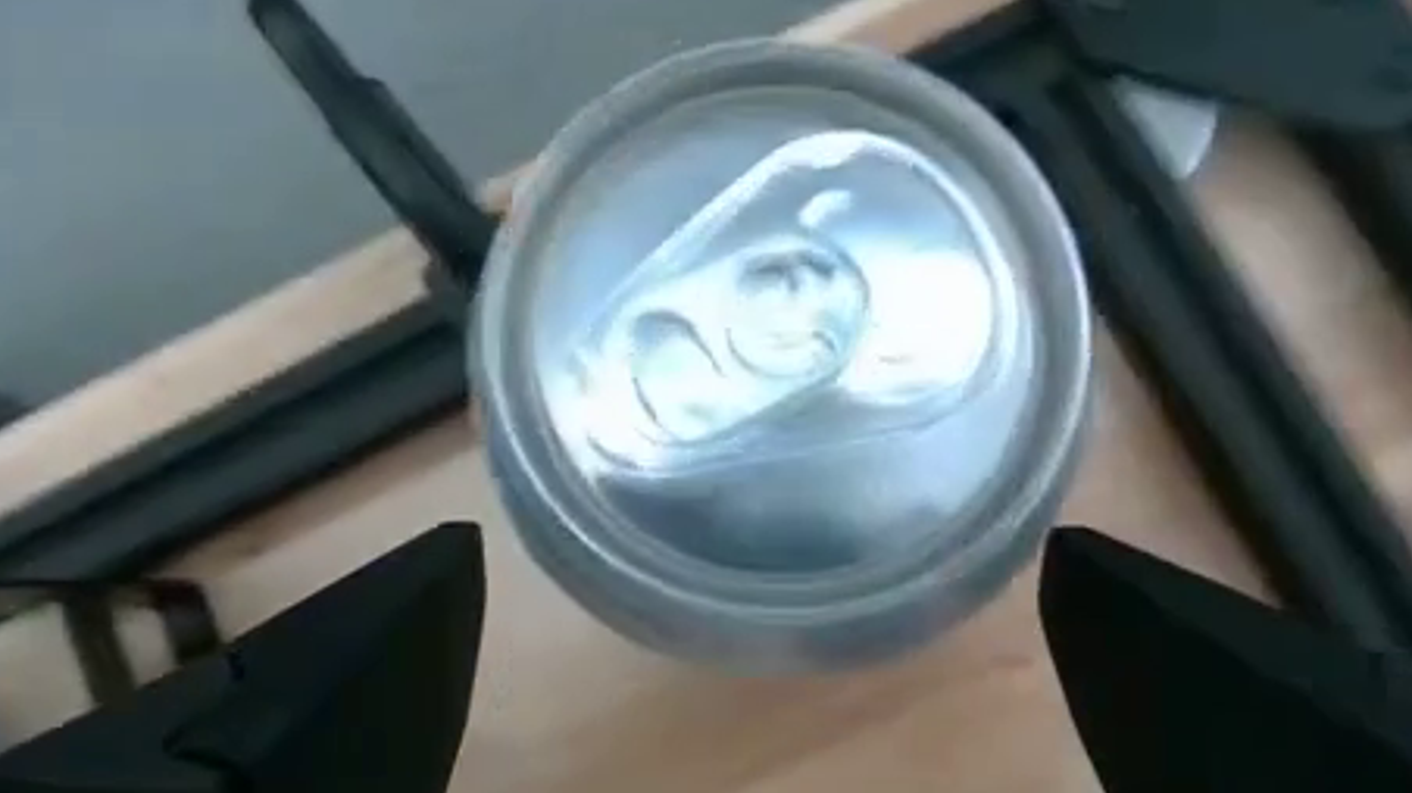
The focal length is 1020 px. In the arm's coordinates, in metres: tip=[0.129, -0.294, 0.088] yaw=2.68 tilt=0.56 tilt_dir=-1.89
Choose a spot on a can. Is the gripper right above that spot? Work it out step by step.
Can: pixel (782, 326)
Going straight down, the gripper lands at: (771, 568)
Gap right in the image ≈ 0.001 m
Gap up in the image ≈ 0.025 m
Image right, in the arm's axes = (cos(yaw), sin(yaw)) = (cos(2.68), sin(2.68)) = (-0.895, 0.445)
Image up, in the arm's axes = (-sin(yaw), cos(yaw)) = (-0.445, -0.895)
Move = gap right × image right + gap up × image up = 0.001 × (-0.895, 0.445) + 0.025 × (-0.445, -0.895) = (-0.012, -0.022) m
New position = tip + move = (0.129, -0.294) + (-0.012, -0.022) = (0.117, -0.316) m
Distance to move = √((-0.012)² + (-0.022)²) = 0.025 m
Lined up (within 0.02 m)? 0.025 ≥ 0.02, so no
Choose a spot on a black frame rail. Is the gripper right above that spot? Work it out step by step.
Black frame rail: pixel (1235, 4)
Going straight down, the gripper lands at: (771, 568)
Gap right in the image ≈ 0.082 m
Gap up in the image ≈ 0.099 m
Image right, in the arm's axes = (cos(yaw), sin(yaw)) = (cos(2.68), sin(2.68)) = (-0.895, 0.445)
Image up, in the arm's axes = (-sin(yaw), cos(yaw)) = (-0.445, -0.895)
Move = gap right × image right + gap up × image up = 0.082 × (-0.895, 0.445) + 0.099 × (-0.445, -0.895) = (-0.117, -0.052) m
New position = tip + move = (0.129, -0.294) + (-0.117, -0.052) = (0.012, -0.346) m
Distance to move = √((-0.117)² + (-0.052)²) = 0.128 m
Lined up (within 0.02 m)? 0.128 ≥ 0.02, so no
